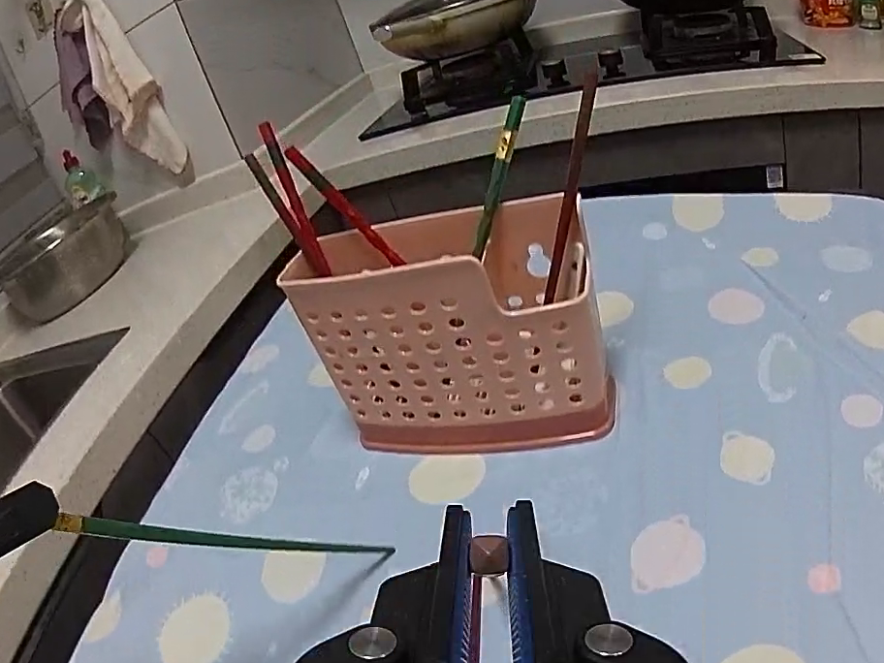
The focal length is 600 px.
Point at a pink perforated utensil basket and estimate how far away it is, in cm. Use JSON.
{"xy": [446, 353], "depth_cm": 35.6}
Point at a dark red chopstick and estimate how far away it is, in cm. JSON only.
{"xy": [591, 81], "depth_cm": 30.8}
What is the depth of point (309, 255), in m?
0.385
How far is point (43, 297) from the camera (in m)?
0.752
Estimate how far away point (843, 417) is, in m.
0.335
